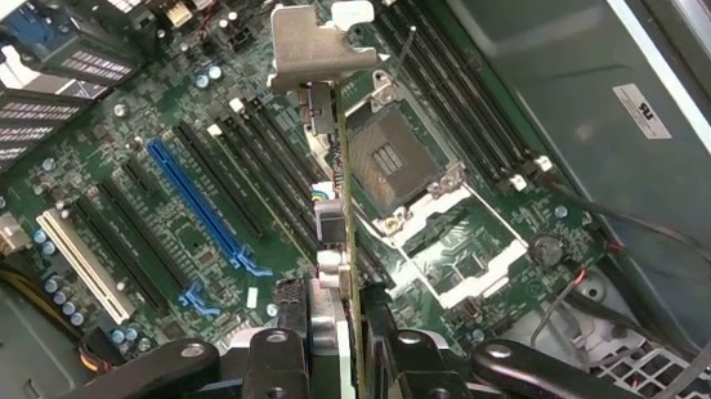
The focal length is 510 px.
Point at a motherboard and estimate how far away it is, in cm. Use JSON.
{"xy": [165, 207], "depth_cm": 33.1}
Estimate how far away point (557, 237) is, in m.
0.337
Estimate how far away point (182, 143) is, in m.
0.327
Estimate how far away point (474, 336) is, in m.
0.339
